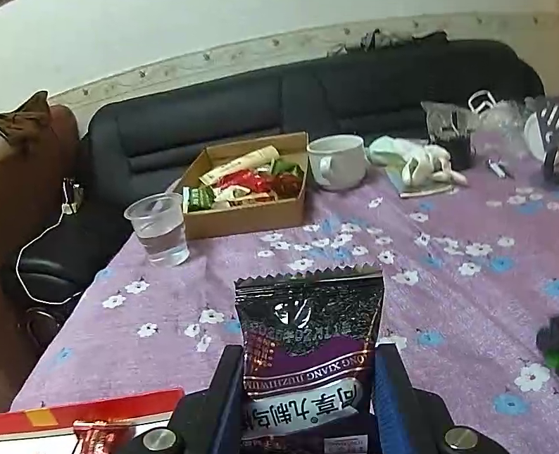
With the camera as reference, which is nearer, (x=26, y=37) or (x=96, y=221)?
(x=96, y=221)

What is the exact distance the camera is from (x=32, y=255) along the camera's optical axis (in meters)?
1.24

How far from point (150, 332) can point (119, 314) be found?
0.179 feet

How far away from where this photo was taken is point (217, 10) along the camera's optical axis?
1645 millimetres

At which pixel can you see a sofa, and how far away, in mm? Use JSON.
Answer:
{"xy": [303, 100], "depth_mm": 1541}

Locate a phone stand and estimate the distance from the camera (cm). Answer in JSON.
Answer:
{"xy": [556, 142], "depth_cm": 51.3}

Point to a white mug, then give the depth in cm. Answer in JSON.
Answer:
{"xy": [338, 163], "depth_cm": 61.0}

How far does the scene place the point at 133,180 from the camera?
5.256 feet

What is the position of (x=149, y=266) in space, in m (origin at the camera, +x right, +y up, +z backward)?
(-0.161, -0.047, -0.519)

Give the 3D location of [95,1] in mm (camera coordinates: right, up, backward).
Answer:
(-826, 996, -1616)

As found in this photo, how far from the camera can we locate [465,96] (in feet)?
4.87

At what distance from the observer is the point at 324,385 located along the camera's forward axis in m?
0.10

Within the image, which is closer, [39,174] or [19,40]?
[39,174]

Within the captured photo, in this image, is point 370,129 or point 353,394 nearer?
point 353,394

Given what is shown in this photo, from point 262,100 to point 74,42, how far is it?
0.95 meters

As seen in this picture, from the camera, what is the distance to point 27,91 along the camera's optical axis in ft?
5.87

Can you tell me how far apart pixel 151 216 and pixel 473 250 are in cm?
36.8

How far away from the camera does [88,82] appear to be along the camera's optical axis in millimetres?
1778

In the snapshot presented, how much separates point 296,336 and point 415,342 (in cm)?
25.3

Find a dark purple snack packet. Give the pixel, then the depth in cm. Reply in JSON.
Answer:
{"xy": [308, 346], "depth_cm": 10.9}

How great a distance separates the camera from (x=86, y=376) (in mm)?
353
